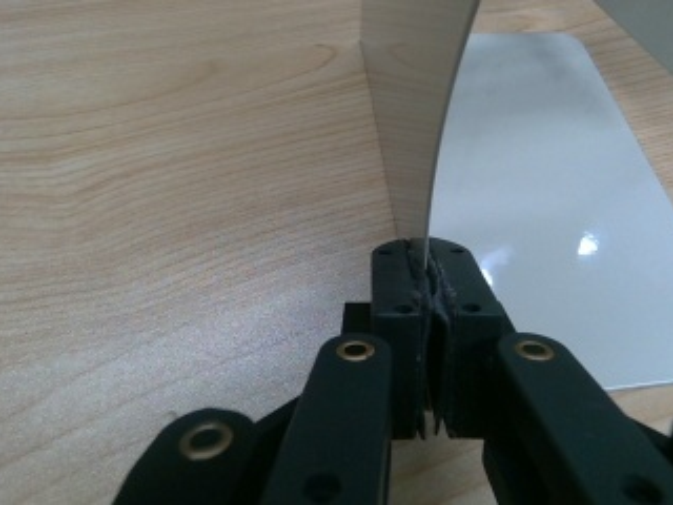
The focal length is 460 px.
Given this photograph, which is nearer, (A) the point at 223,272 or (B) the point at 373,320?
(B) the point at 373,320

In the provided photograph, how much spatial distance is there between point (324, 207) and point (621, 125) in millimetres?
108

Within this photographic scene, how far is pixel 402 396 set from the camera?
0.077 m

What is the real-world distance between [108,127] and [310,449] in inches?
5.06

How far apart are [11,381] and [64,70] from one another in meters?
0.106

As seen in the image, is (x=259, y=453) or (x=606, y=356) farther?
(x=606, y=356)

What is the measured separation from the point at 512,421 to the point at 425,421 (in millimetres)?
29

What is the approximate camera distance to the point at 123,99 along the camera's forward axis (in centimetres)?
15.1

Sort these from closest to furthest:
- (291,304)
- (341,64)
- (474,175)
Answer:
1. (291,304)
2. (474,175)
3. (341,64)

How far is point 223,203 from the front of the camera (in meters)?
0.130

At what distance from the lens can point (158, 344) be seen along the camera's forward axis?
0.108 m

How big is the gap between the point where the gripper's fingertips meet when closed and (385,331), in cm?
3.8

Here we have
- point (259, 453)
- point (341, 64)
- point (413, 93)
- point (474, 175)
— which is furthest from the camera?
point (341, 64)

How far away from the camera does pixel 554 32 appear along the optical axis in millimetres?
178

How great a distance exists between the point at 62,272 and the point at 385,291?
8.5 centimetres

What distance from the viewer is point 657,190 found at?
134 millimetres

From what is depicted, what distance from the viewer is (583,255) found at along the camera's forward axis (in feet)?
0.399

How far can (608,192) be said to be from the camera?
0.439ft

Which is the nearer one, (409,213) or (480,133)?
(409,213)

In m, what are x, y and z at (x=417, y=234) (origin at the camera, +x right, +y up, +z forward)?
(0.017, 0.004, 0.093)

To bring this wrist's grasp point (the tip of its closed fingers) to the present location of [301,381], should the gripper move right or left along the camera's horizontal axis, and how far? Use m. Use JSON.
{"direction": "left", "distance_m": 0.026}

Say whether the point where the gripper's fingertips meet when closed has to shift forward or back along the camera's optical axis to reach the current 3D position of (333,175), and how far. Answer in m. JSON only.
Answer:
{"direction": "forward", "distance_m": 0.023}

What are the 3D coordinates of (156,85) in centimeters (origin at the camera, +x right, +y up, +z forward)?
(-5.9, 5.5, 15.5)

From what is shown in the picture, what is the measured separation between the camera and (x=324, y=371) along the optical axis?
0.066 metres

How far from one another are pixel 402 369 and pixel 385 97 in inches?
2.92

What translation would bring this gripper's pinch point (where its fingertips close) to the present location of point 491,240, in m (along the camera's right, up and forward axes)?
(0.024, 0.011, 0.012)

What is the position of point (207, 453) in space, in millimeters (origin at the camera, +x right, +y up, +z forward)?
(-15, -24, 55)
